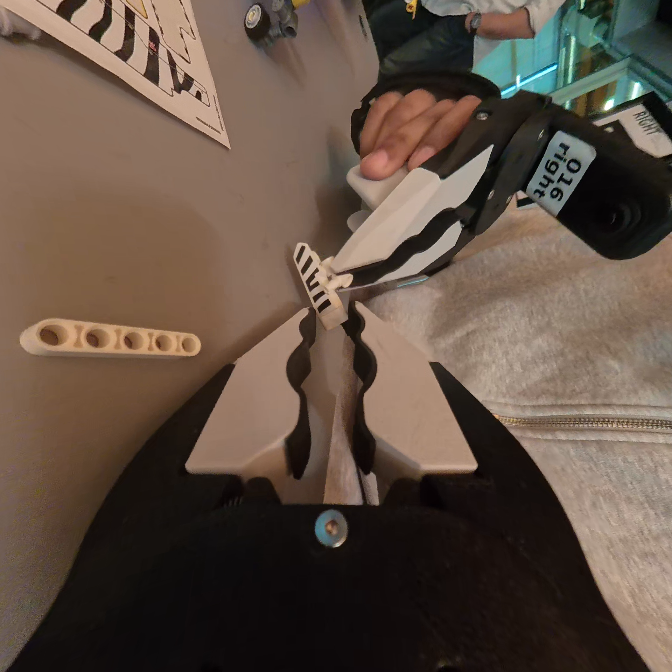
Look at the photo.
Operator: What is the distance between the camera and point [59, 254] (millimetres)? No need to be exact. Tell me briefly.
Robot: It's roughly 72 millimetres from the lens.
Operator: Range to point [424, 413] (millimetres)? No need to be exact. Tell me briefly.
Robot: The camera is 77 millimetres from point [424, 413].
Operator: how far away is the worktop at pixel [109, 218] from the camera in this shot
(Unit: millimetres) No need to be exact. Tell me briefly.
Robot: 84 millimetres, roughly.
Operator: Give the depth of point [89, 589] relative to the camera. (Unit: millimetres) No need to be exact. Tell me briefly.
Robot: About 46 millimetres from the camera.
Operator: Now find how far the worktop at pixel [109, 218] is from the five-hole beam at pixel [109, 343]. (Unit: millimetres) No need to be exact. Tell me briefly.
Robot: Around 40 millimetres.
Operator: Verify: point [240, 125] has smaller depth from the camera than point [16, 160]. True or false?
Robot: False
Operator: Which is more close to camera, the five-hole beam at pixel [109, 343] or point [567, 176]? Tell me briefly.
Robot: The five-hole beam at pixel [109, 343] is in front.
